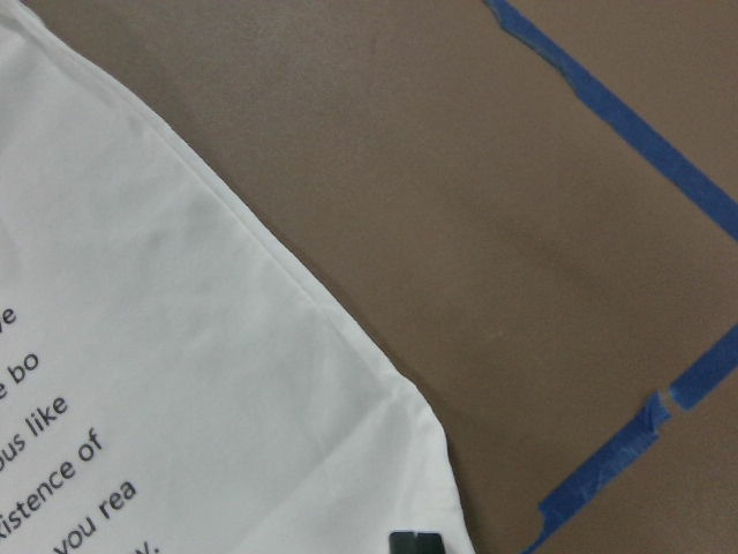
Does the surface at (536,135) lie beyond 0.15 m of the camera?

Yep.

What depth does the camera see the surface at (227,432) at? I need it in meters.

About 0.200 m from the camera.

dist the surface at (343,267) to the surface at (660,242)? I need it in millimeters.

I get 114 mm.

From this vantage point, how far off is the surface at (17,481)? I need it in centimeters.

It's about 21.1 cm away.

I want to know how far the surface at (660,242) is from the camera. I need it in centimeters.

Its depth is about 18.8 cm.

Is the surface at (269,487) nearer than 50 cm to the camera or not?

Yep.

